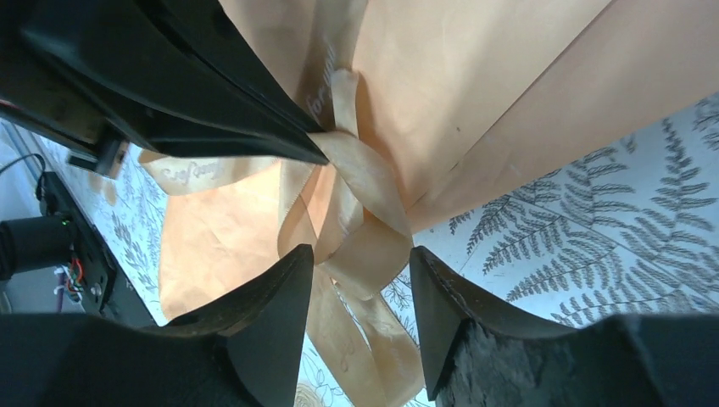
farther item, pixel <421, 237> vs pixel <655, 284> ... pixel <421, 237>
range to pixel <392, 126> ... 17 cm
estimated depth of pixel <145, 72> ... 10 cm
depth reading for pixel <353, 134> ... 17 cm
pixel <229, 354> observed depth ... 6 cm
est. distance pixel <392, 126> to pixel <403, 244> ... 5 cm
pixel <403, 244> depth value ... 16 cm
